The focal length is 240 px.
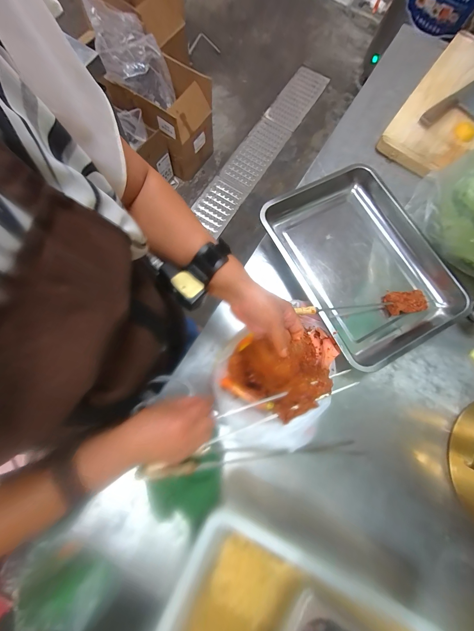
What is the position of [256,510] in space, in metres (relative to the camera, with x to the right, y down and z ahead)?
(0.035, 0.349, 0.421)

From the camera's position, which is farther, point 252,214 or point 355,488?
point 252,214

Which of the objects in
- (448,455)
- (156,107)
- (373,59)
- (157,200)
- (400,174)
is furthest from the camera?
(373,59)

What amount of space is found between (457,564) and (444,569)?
0.089ft

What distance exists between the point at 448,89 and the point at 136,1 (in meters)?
2.00

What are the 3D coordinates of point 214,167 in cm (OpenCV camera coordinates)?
(-14.1, -94.9, 150.8)

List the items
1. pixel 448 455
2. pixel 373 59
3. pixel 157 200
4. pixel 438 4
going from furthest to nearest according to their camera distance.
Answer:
pixel 373 59
pixel 438 4
pixel 448 455
pixel 157 200

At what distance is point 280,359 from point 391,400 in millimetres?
294

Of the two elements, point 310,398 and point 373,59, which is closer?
point 310,398

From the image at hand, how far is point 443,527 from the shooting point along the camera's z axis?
1.385 feet

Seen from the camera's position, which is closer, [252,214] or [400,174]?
[400,174]

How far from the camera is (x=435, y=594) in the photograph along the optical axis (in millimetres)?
411

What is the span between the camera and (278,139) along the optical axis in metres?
1.55

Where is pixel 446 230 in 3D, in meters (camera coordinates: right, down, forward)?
(0.406, -0.164, 0.456)

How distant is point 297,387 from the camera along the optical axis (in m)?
0.40

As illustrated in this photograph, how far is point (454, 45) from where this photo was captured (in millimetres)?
664

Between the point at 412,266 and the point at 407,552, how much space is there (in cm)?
54.4

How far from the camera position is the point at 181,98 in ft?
4.04

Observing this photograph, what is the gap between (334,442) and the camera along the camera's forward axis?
445 millimetres

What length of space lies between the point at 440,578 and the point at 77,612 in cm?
96.7

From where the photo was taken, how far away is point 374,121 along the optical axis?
1.994ft

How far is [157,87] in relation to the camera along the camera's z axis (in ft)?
3.65

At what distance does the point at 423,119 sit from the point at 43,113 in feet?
2.68
